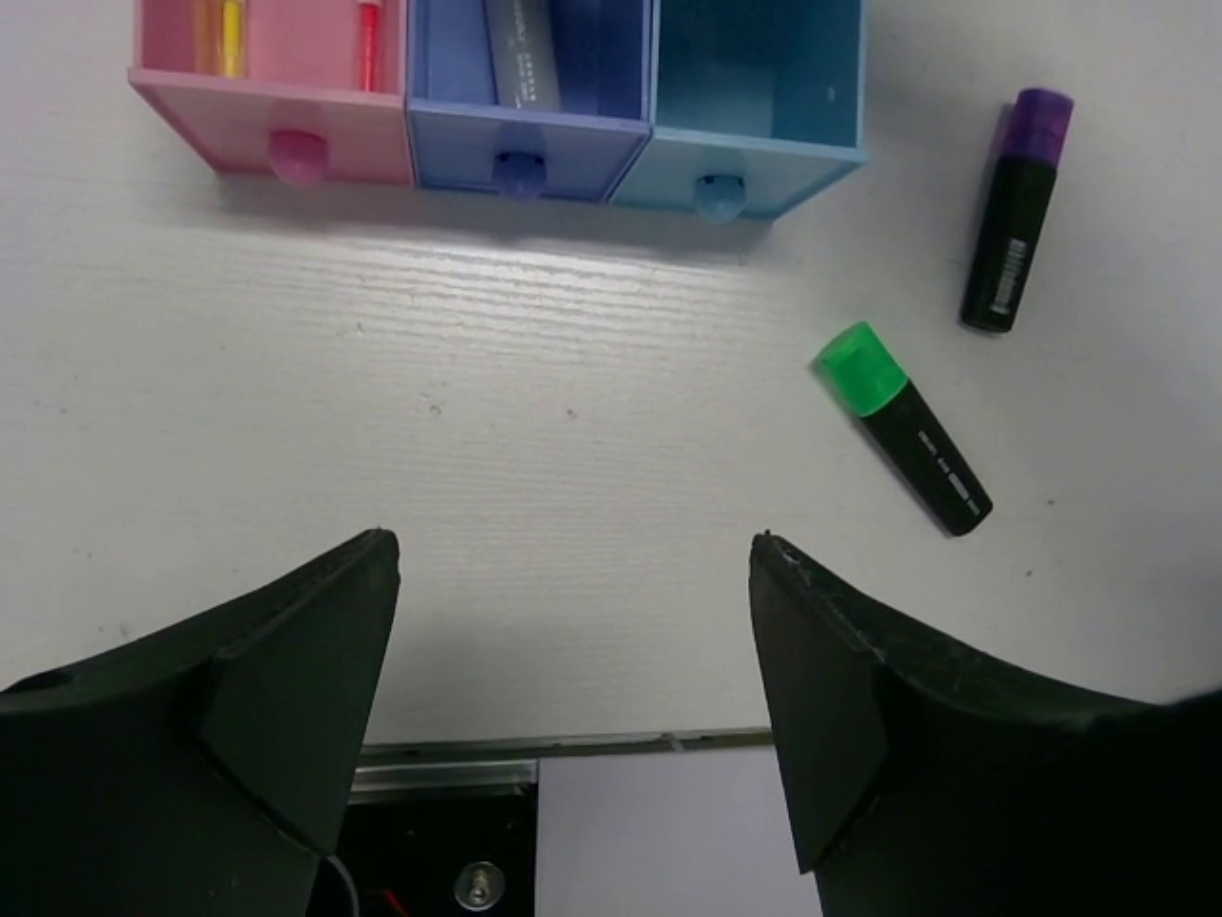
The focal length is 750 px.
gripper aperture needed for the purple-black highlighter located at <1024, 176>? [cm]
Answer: About 2.4 centimetres.
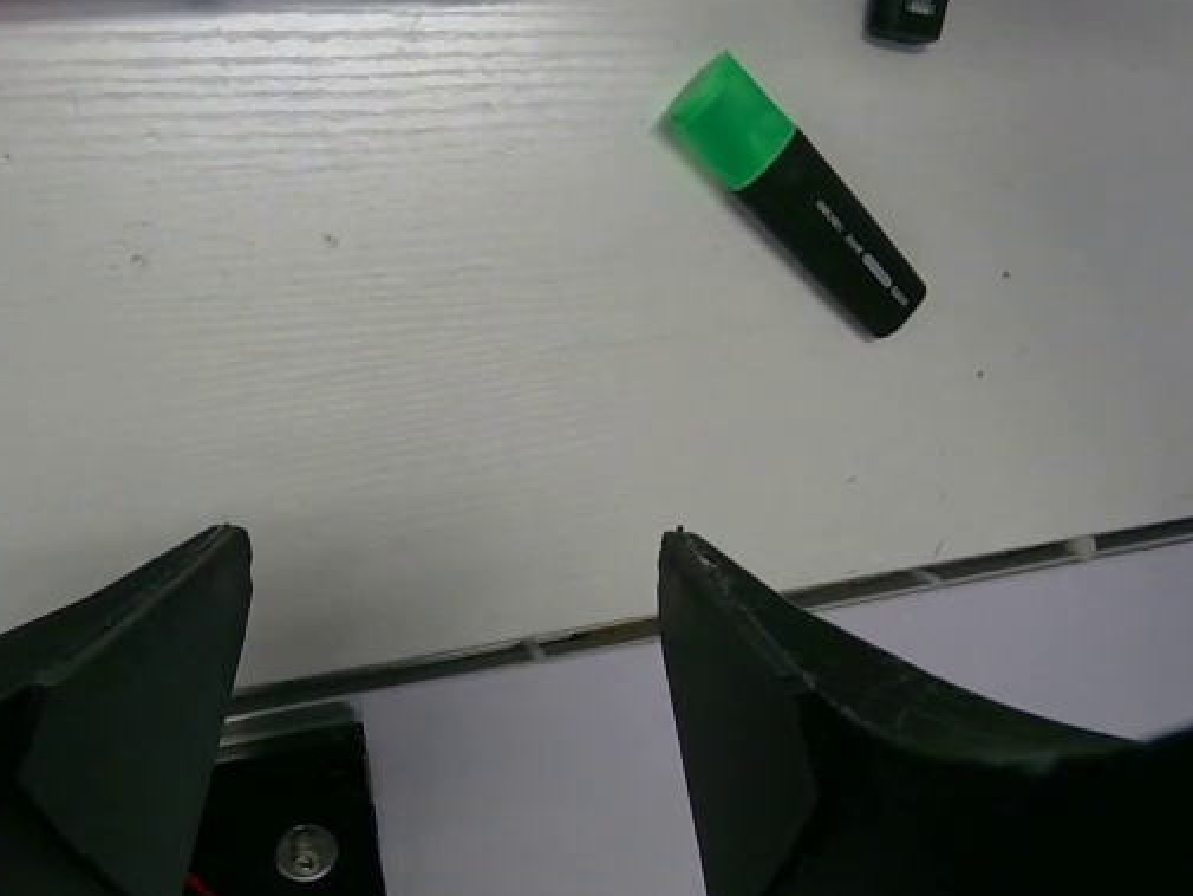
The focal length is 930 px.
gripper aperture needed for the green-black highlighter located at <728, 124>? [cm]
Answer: About 2.5 centimetres.
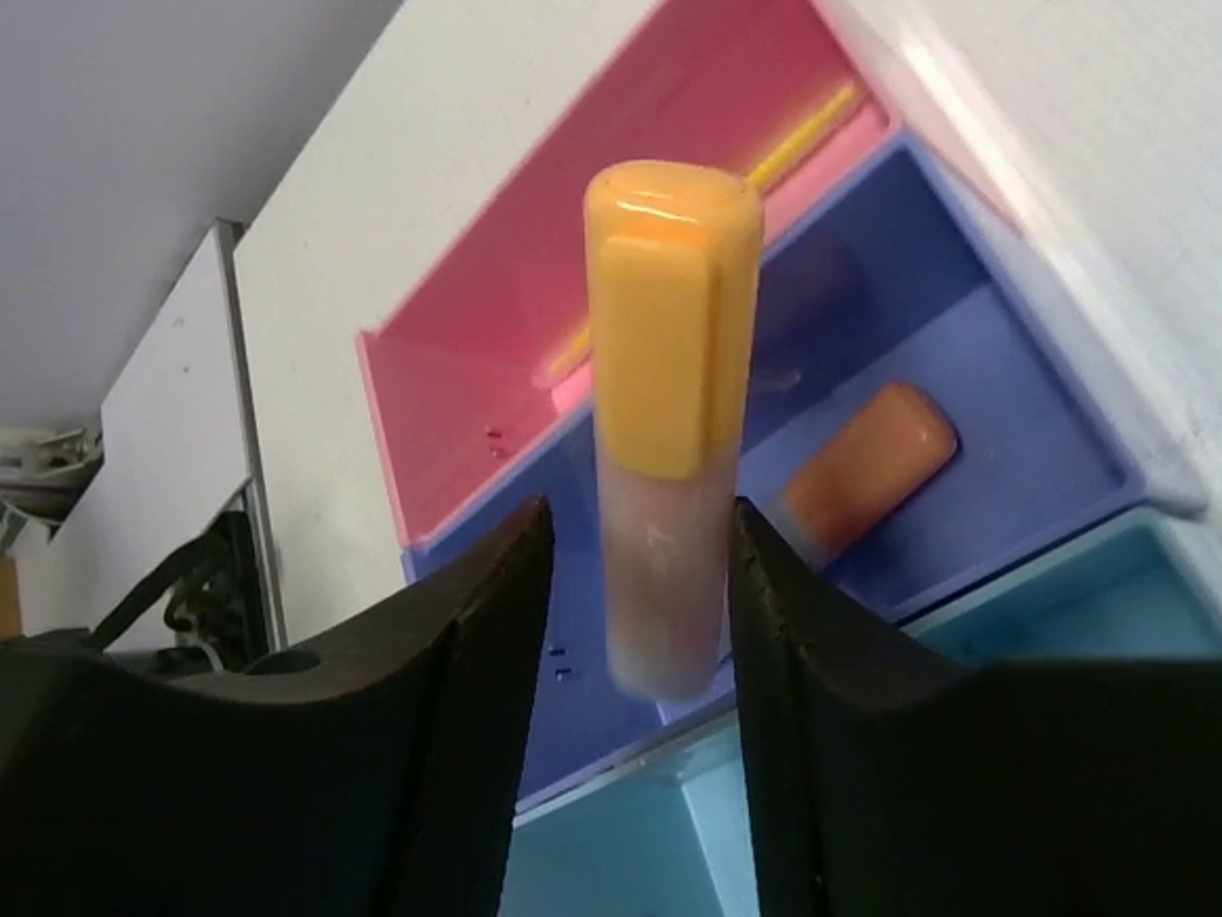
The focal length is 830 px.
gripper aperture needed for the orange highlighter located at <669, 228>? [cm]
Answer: About 2.4 centimetres.
